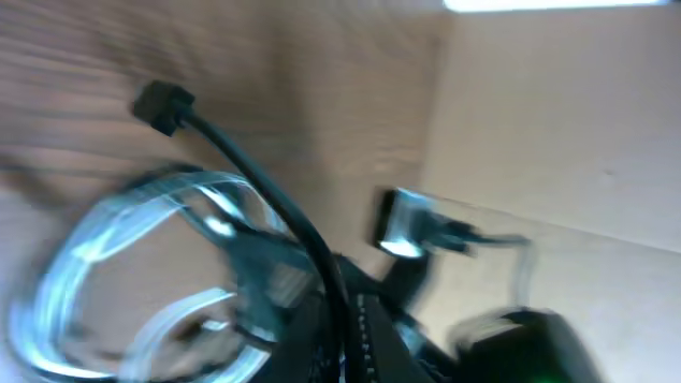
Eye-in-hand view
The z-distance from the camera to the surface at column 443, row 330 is 32.9 inches.
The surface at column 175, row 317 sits 11.7 inches from the camera.
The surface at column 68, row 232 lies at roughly 8.8 inches from the camera.
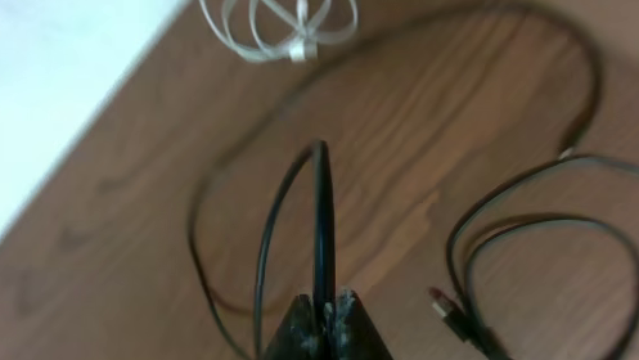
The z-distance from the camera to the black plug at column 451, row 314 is 12.1 inches.
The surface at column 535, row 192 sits 12.0 inches from the camera.
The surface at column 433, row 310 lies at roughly 12.4 inches from the camera.
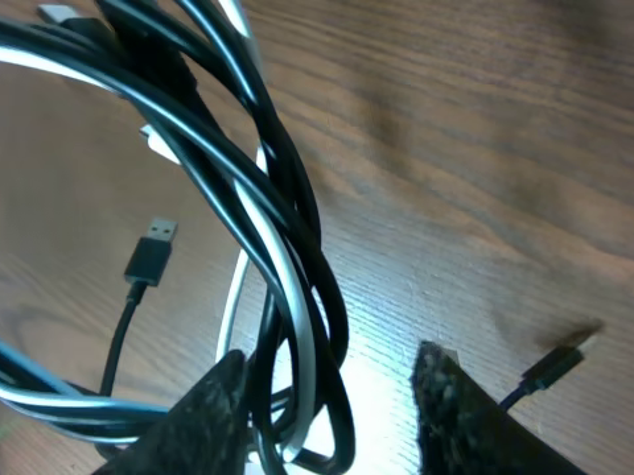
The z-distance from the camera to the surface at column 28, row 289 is 14.9 inches.
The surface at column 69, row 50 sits 3.1 inches from the camera.
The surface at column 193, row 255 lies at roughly 12.2 inches from the camera.
